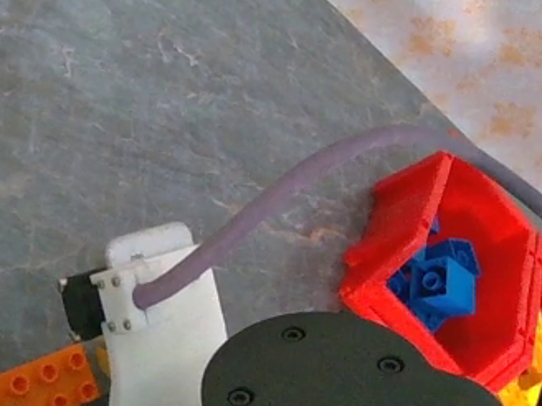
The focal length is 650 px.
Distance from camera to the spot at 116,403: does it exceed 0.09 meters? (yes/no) Yes
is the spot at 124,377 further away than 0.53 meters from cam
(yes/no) No
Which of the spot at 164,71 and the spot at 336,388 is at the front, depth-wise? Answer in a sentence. The spot at 336,388 is closer to the camera.
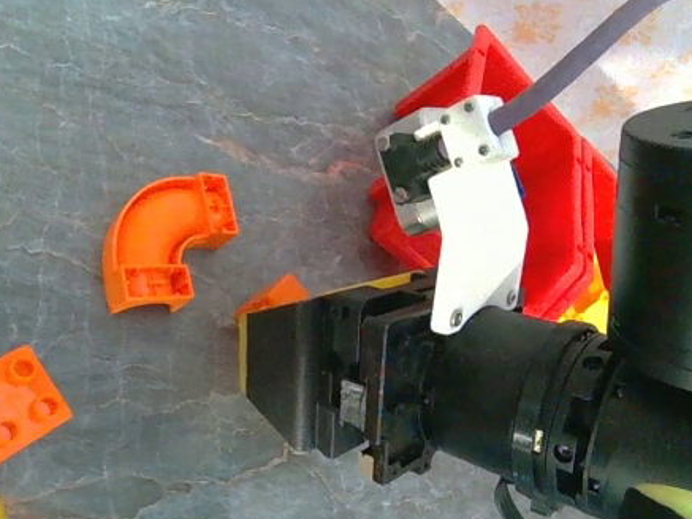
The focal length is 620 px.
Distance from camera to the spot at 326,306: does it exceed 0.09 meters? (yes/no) Yes
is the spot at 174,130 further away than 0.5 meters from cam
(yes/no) No
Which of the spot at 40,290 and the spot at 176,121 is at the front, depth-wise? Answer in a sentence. The spot at 40,290 is closer to the camera.
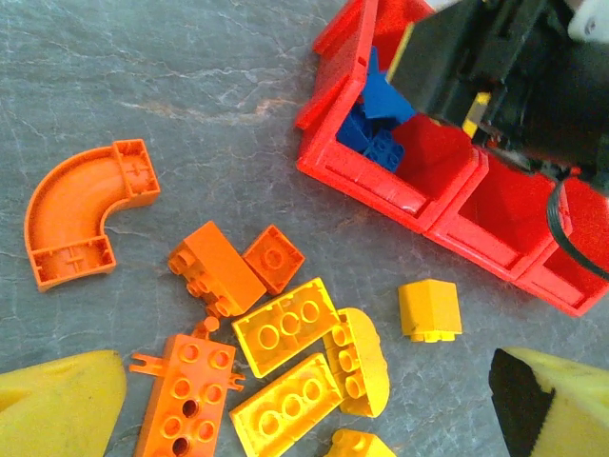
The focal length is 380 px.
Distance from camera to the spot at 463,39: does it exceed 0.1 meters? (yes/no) Yes
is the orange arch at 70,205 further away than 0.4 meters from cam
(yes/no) No
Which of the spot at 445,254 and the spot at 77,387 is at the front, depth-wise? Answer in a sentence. The spot at 77,387 is closer to the camera.
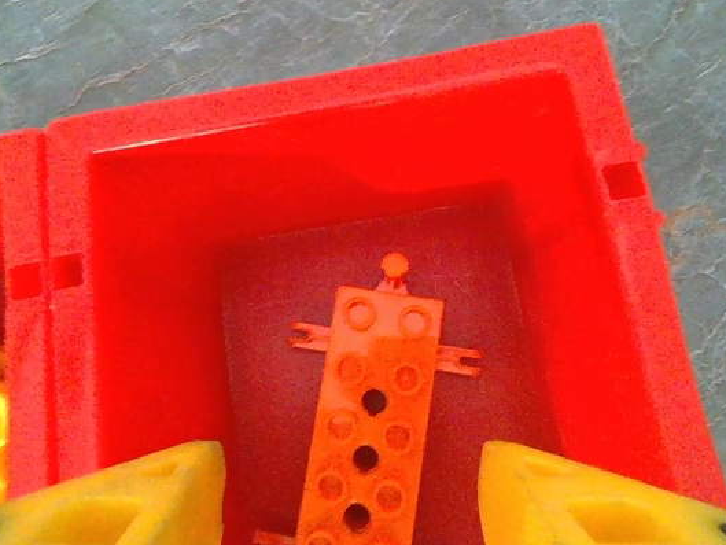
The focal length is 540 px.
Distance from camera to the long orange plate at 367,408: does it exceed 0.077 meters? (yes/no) Yes
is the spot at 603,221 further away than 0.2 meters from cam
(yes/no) No
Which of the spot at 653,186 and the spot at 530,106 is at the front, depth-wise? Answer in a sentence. The spot at 530,106 is closer to the camera.
